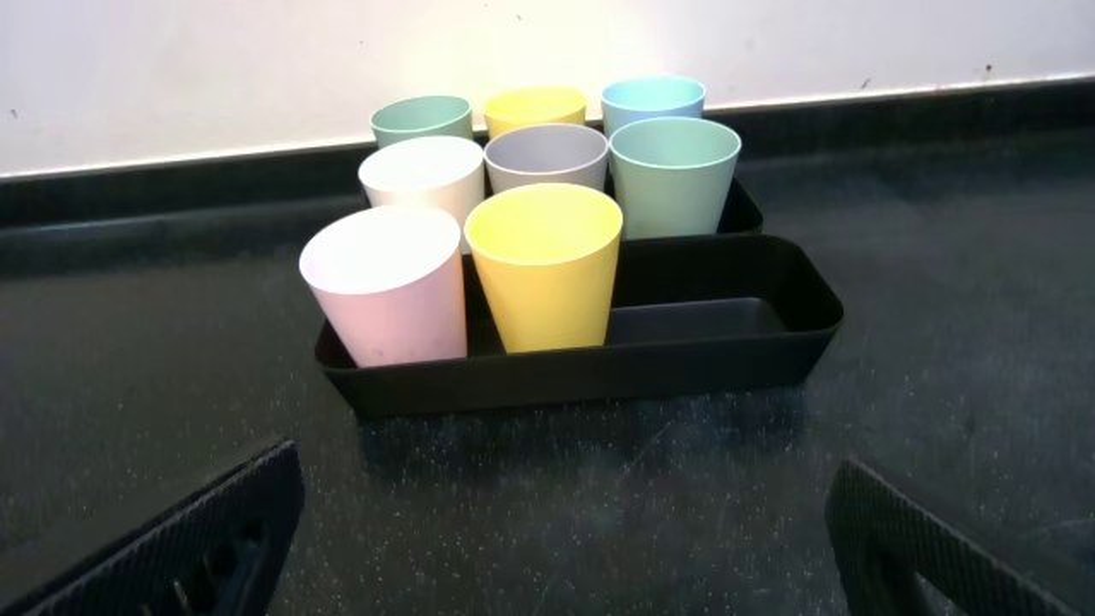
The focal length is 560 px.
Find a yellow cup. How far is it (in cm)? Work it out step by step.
Location: (541, 230)
Edge pixels: (540, 183), (554, 347)
Span in pixels = √((554 - 540)² + (347 - 183)²) = 165 px
Actual span ≈ 8.7 cm
Depth = focal length · actual span / span in pixels = 560 · 8.7 / 165 = 29.5 cm
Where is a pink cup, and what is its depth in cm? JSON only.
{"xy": [401, 325], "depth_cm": 24.9}
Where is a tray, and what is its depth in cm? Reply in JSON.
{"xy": [728, 310], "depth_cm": 32.8}
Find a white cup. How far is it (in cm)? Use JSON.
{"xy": [423, 171], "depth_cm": 34.5}
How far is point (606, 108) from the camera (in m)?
0.388
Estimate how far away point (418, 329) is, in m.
0.253
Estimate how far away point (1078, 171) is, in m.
0.434
